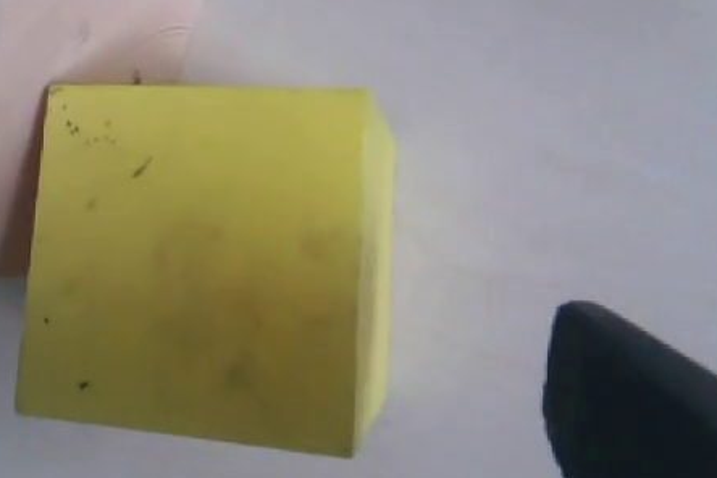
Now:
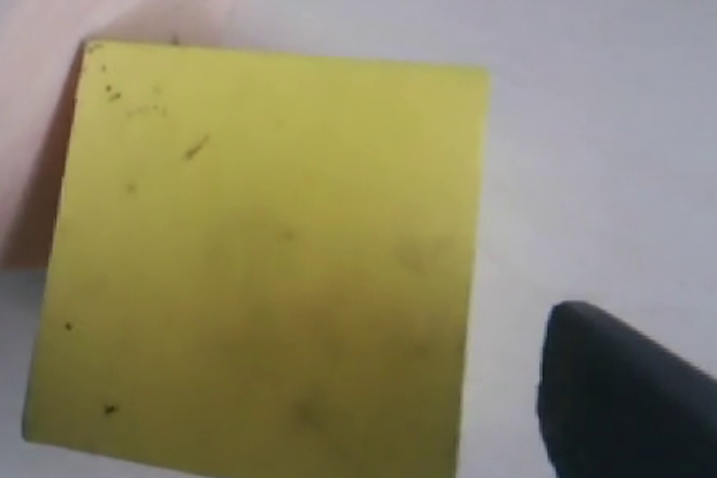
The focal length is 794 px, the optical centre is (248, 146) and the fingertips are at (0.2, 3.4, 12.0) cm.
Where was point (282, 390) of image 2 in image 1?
[215, 360]
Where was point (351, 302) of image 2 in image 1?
[266, 286]
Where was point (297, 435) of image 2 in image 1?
[229, 395]
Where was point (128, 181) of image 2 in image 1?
[88, 199]
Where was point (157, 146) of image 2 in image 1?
[110, 168]
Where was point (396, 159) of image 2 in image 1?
[298, 166]
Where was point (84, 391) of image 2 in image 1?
[62, 372]
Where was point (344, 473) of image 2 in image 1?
[267, 423]
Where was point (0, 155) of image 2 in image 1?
out of view
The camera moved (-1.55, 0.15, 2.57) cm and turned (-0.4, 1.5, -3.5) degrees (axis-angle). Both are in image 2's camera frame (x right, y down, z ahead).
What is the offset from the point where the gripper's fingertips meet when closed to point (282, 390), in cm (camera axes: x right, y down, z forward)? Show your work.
In image 1: (215, 360)
Lens distortion: small
With the camera's turn undone = (215, 360) rotated by (0.4, -1.5, 3.5) degrees = (181, 351)
Shift in x = 181 - 282 = -101 px
Pixels from centre = 181 - 248 = -67 px
Depth = (focal length * move right - pixels from centre * move ahead) / shift = (794 * (-1.55) - (-67) * 2.57) / (-101) = (-1230.7 - (-172.19)) / (-101) = -1058.51 / (-101) = 10.5 cm
Right of the camera = (x - centre x) * depth / focal length = (282 - 248) * 10.5 / 794 = 0.4 cm
Down from the camera = (y - centre y) * depth / focal length = (390 - 146) * 10.5 / 794 = 3.2 cm
Offset = (right, down, depth) - fingertips = (0.4, 3.2, 10.5) - (0.2, 3.4, 12.0) = (0.2, -0.2, -1.5) cm
Would closing now pinch that exact spot? yes
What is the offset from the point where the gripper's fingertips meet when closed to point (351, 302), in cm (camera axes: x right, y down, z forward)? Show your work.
In image 1: (266, 286)
Lens distortion: small
With the camera's turn undone = (266, 286) rotated by (0.4, -1.5, 3.5) degrees = (237, 280)
Shift in x = 237 - 351 = -114 px
Pixels from centre = 237 - 248 = -11 px
Depth = (focal length * move right - pixels from centre * move ahead) / shift = (794 * (-1.55) - (-11) * 2.57) / (-114) = (-1230.7 - (-28.27)) / (-114) = -1202.43 / (-114) = 10.5 cm
Right of the camera = (x - centre x) * depth / focal length = (351 - 248) * 10.5 / 794 = 1.4 cm
Down from the camera = (y - centre y) * depth / focal length = (302 - 146) * 10.5 / 794 = 2.1 cm
Offset = (right, down, depth) - fingertips = (1.4, 2.1, 10.5) - (0.2, 3.4, 12.0) = (1.2, -1.3, -1.5) cm
Would closing now pinch that exact spot? maybe
